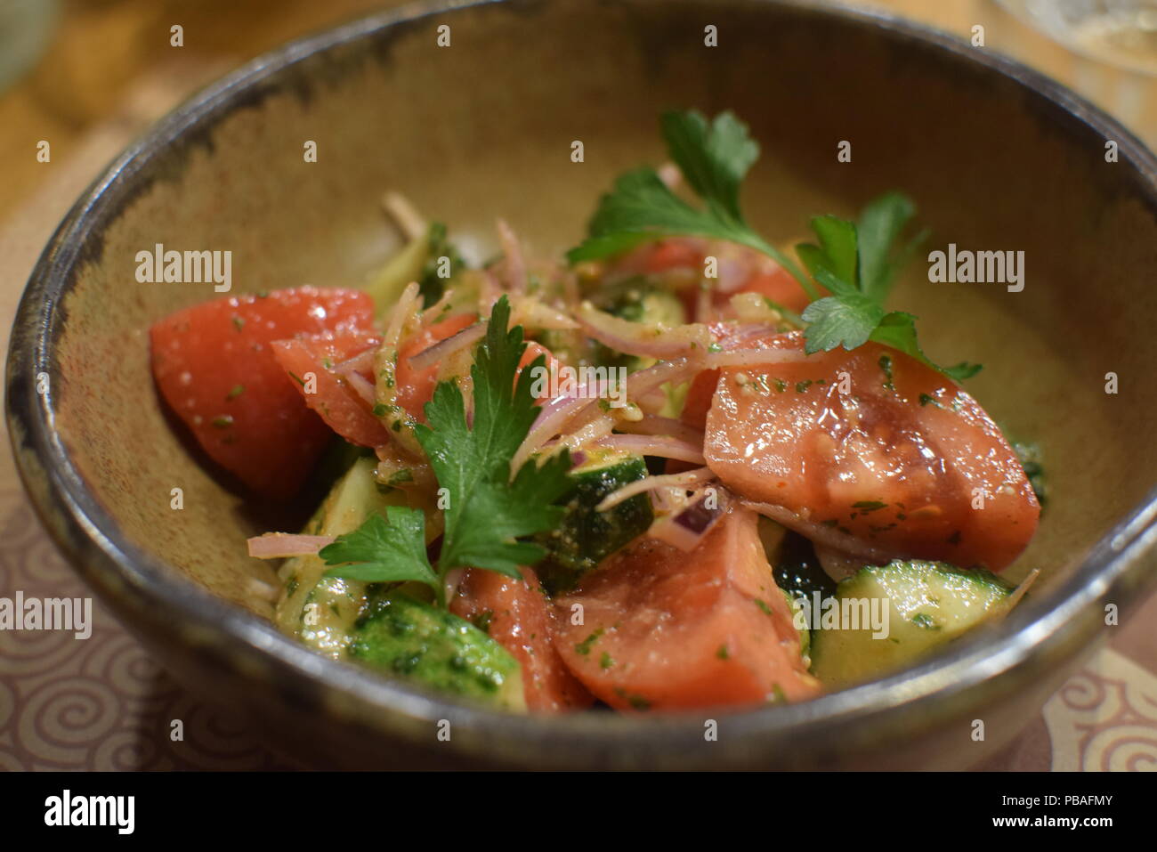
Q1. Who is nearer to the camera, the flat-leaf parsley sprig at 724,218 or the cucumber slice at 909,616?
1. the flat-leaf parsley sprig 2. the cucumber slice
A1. 2

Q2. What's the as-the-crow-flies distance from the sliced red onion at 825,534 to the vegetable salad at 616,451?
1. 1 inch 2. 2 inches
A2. 1

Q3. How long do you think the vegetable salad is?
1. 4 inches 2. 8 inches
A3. 1

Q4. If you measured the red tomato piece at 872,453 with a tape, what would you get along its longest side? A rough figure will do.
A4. 2 inches.

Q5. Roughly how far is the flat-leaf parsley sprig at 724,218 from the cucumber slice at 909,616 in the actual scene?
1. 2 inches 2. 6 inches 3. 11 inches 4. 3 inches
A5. 4

